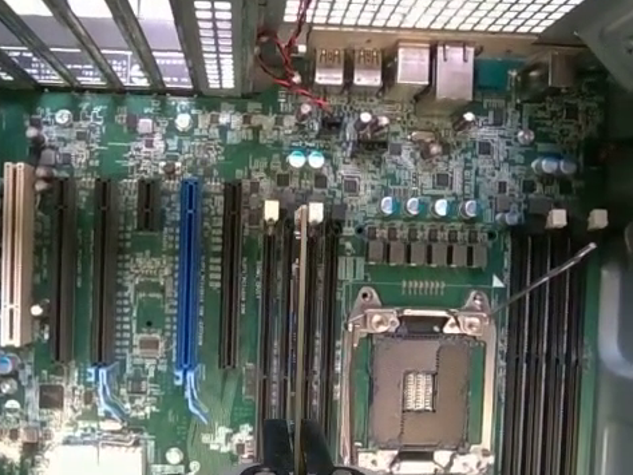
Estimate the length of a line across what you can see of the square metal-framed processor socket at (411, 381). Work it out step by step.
Real span ≈ 7.7 cm
Edge pixels: (341, 379), (493, 384)
Span in pixels = sqrt((493 - 341)^2 + (384 - 379)^2) = 152 px
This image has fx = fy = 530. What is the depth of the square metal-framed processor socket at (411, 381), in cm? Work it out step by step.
Distance = focal length * real span / span in pixels = 530 * 7.7 / 152 = 26.8 cm
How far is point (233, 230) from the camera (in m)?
0.25
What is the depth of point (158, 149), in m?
0.26
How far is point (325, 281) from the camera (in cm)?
25.8
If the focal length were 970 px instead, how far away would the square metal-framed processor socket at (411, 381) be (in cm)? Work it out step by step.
Distance = focal length * real span / span in pixels = 970 * 7.7 / 152 = 49.1 cm
